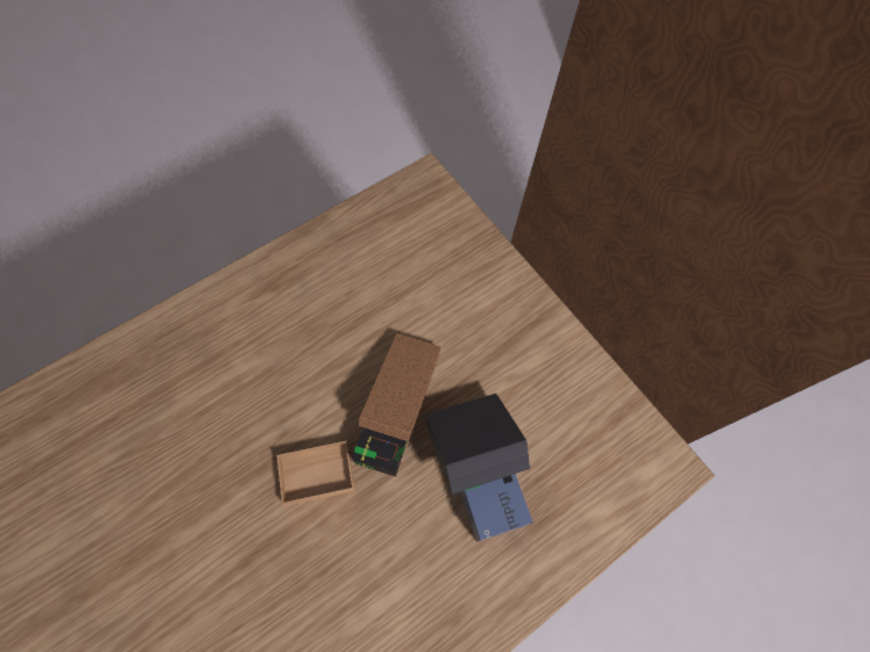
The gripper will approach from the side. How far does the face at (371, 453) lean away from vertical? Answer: Approximately 90°.
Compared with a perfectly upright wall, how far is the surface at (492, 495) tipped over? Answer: Approximately 90°.
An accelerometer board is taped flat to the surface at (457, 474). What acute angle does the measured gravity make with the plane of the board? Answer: Approximately 38°.
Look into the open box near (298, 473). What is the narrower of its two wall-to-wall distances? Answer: Approximately 51 millimeters.
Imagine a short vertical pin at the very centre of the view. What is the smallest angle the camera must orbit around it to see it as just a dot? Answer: Approximately 23°.
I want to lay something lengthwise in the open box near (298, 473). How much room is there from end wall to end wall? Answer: Approximately 75 millimeters.
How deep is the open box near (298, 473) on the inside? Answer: Approximately 16 millimeters.
